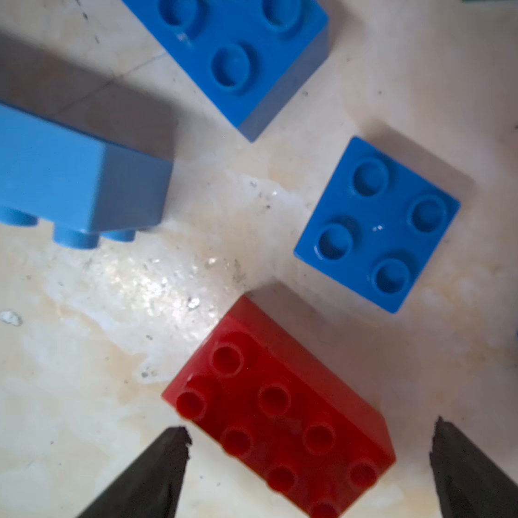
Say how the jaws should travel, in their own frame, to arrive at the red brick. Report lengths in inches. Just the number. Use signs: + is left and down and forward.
0.3, -0.6, -0.1
